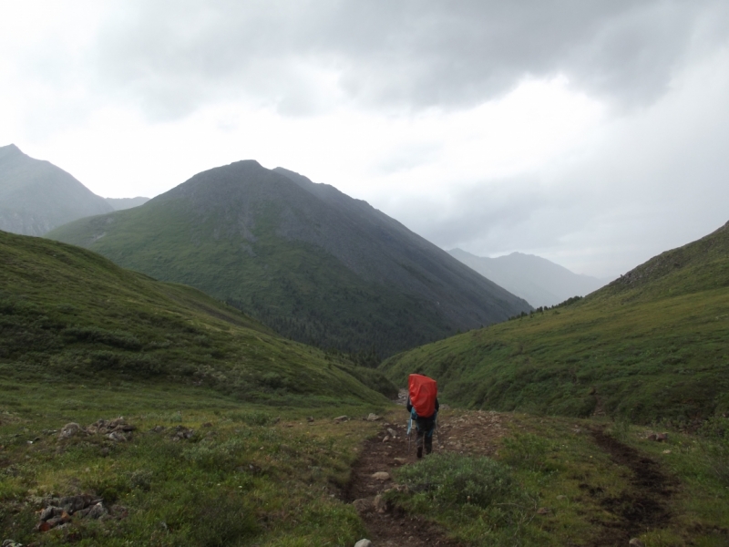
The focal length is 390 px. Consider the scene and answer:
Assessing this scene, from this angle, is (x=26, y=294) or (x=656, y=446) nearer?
(x=656, y=446)

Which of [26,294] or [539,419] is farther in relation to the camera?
[26,294]

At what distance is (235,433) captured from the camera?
528 inches

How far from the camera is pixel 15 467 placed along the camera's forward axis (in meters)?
8.87

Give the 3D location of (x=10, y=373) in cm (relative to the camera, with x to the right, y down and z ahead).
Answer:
(-2043, 576, 2242)

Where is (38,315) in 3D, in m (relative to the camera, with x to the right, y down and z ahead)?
(-24.40, 3.17, 29.09)

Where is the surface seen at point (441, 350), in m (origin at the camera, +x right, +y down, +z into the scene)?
(14.52, 14.52, 73.25)

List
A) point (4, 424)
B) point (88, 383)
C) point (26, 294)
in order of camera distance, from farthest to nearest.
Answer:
point (26, 294)
point (88, 383)
point (4, 424)

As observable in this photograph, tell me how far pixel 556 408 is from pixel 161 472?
30.6 m

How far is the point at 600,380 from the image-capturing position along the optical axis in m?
32.2

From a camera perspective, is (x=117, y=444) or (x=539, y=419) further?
(x=539, y=419)

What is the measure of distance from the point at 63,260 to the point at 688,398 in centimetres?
6422

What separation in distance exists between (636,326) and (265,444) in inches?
1734

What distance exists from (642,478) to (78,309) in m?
38.5

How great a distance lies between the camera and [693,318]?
3803cm

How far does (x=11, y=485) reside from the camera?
7.70 meters

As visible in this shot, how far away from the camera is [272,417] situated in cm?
2136

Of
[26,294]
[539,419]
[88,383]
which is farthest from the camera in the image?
[26,294]

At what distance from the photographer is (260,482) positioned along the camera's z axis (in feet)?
32.8

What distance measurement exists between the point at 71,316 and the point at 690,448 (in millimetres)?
38703

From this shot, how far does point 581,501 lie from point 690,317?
3896 cm

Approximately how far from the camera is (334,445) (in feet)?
51.1

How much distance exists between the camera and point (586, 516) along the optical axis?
9336 mm
